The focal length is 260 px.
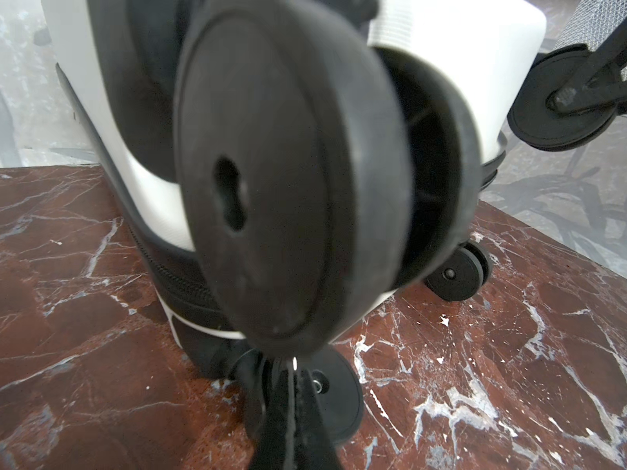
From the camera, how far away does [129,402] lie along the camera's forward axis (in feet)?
0.512

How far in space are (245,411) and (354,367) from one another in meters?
0.095

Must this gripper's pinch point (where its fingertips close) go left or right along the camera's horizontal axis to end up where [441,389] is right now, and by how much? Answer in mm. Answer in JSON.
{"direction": "right", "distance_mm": 109}

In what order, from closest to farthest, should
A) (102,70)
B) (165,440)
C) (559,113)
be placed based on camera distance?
(102,70) → (165,440) → (559,113)

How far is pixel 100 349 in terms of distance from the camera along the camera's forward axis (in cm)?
17.4

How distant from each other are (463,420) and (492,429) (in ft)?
0.074

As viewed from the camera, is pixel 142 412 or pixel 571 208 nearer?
pixel 142 412

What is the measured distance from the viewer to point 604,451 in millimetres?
217

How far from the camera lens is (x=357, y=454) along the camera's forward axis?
169mm

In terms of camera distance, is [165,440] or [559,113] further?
[559,113]

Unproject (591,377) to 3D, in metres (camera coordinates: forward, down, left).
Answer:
(0.274, 0.130, -0.268)

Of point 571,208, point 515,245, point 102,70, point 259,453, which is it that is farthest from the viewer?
point 571,208

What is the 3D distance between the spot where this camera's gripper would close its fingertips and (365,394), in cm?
13.1

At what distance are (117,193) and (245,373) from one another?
0.109m

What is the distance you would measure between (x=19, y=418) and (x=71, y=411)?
0.024 metres

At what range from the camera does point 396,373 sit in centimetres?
22.1

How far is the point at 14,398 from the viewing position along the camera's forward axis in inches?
5.60

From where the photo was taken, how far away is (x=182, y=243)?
0.312 ft

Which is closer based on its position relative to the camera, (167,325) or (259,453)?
(259,453)

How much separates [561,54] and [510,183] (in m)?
0.513

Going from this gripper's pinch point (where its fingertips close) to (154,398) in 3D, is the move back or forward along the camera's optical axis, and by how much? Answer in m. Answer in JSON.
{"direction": "forward", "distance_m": 0.068}

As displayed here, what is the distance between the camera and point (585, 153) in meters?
0.533

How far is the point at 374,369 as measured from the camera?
0.219m

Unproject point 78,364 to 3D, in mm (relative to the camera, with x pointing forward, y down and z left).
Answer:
(163, 80, 154)

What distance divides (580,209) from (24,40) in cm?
90.9

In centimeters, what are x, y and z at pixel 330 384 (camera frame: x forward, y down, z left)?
(15.5, 8.1, -0.9)

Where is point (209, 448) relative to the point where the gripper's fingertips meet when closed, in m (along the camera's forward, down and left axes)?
(0.057, 0.066, 0.054)
